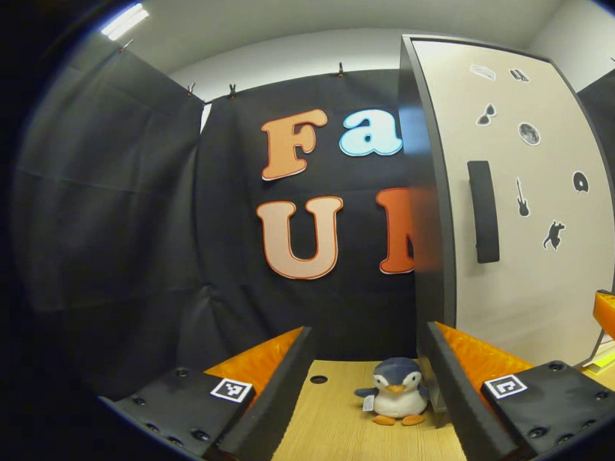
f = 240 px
Question: How far into the scene is the spot at (x=402, y=308), counting from the camera? (Unit: millimeters) Format: JSON
Answer: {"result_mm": 710}

Question: Checking: how far is the spot at (x=402, y=308) from the spot at (x=369, y=216)? (Unit: millimeters) Format: JSON
Answer: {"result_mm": 373}

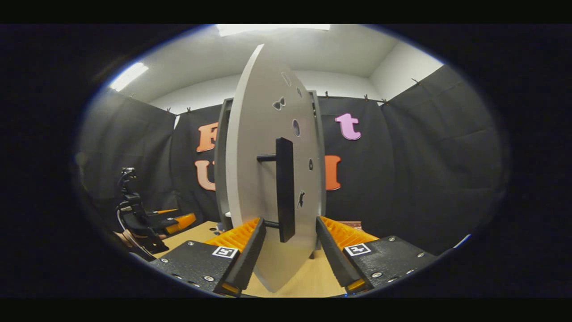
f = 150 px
Question: How far into the scene is the spot at (x=395, y=190), counting from the camera? (Unit: millimeters) Format: JSON
Answer: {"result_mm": 854}

Question: Checking: how far is the spot at (x=215, y=250) from the spot at (x=170, y=154)? (Unit: millimeters) Format: JSON
Answer: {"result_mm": 1201}

